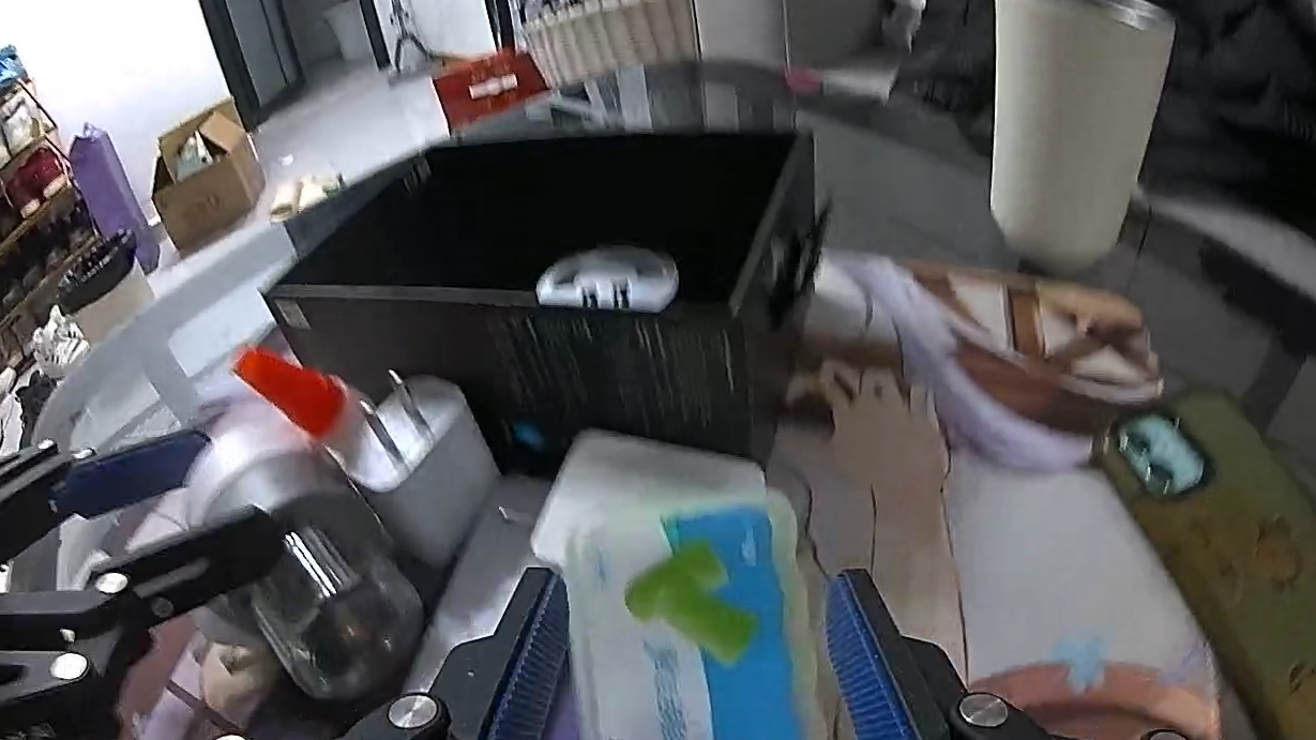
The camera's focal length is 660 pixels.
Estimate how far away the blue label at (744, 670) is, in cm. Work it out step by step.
Physical size ≈ 1.8 cm
Edge pixels: (705, 677), (792, 662)
Size in pixels = √((792 − 705)² + (677 − 662)²) = 88 px
Depth = focal length × physical size ÷ size in pixels = 660 × 1.8 ÷ 88 = 13.5 cm
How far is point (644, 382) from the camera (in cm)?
17.3
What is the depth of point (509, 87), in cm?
131.0
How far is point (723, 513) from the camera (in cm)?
13.9
